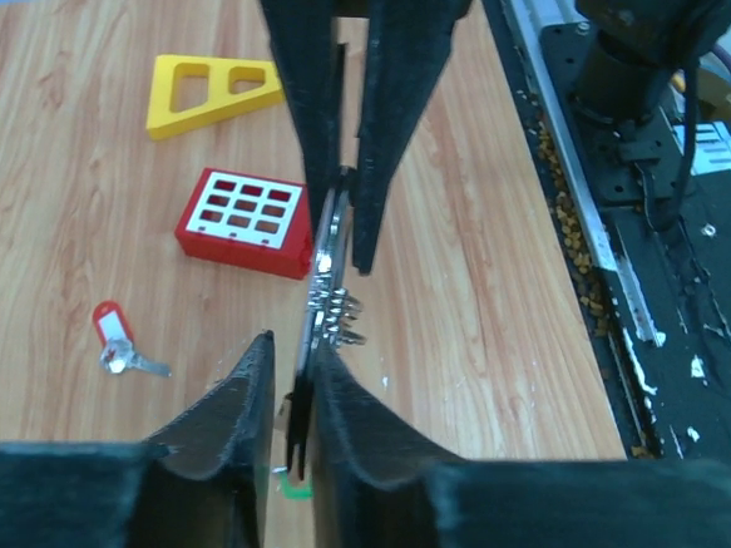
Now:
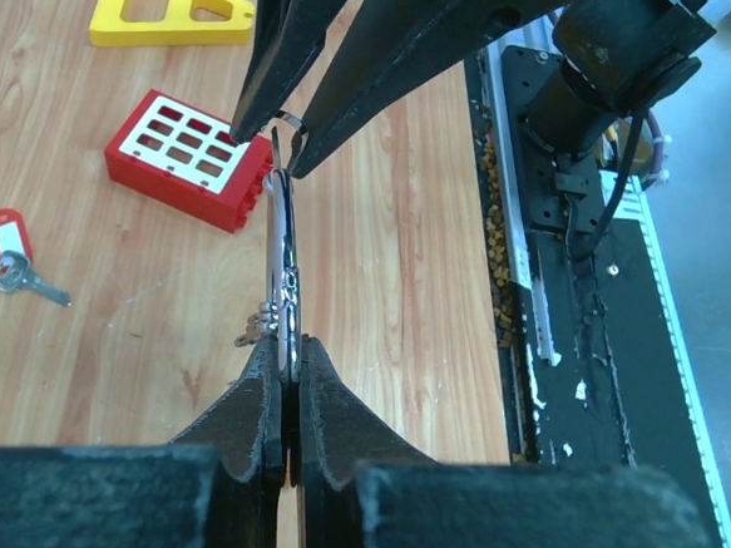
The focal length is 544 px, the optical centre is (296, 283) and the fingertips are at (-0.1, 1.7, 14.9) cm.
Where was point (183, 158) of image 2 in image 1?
[243, 223]
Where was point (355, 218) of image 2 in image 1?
[416, 240]
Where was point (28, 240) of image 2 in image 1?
[127, 324]
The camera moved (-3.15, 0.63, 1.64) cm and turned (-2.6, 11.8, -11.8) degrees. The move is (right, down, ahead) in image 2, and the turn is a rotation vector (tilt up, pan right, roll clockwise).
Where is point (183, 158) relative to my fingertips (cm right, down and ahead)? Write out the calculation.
Match in image 1: (243, 223)
Lens distortion: small
With the camera's turn undone = (243, 223) rotated by (2.6, -11.8, 11.8) degrees = (143, 173)
Shift in x = 143 - 183 = -40 px
Pixels from centre = 143 - 296 = -153 px
Depth = (focal length * move right - pixels from centre * move ahead) / shift = (544 * (-3.15) - (-153) * 1.64) / (-40) = (-1713.6 - (-250.92)) / (-40) = -1462.68 / (-40) = 36.6 cm
Right of the camera = (x - centre x) * depth / focal length = (183 - 296) * 36.6 / 544 = -7.6 cm
Down from the camera = (y - centre y) * depth / focal length = (158 - 283) * 36.6 / 544 = -8.4 cm
From the fingertips = (right, down, depth) - fingertips = (-7.6, -8.4, 36.6) - (-0.1, 1.7, 14.9) = (-7.5, -10.1, 21.7) cm
Between the fingers? no
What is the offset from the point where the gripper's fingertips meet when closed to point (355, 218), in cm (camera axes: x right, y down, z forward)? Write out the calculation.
Match in image 1: (416, 240)
Lens distortion: small
With the camera's turn undone = (416, 240) rotated by (2.6, -11.8, 11.8) degrees = (312, 230)
Shift in x = 312 - 355 = -43 px
Pixels from centre = 312 - 296 = 16 px
Depth = (focal length * move right - pixels from centre * move ahead) / shift = (544 * (-3.15) - 16 * 1.64) / (-43) = (-1713.6 - 26.24) / (-43) = -1739.84 / (-43) = 40.5 cm
Right of the camera = (x - centre x) * depth / focal length = (355 - 296) * 40.5 / 544 = 4.4 cm
Down from the camera = (y - centre y) * depth / focal length = (218 - 283) * 40.5 / 544 = -4.8 cm
From the fingertips = (right, down, depth) - fingertips = (4.4, -4.8, 40.5) - (-0.1, 1.7, 14.9) = (4.5, -6.5, 25.6) cm
Between the fingers? no
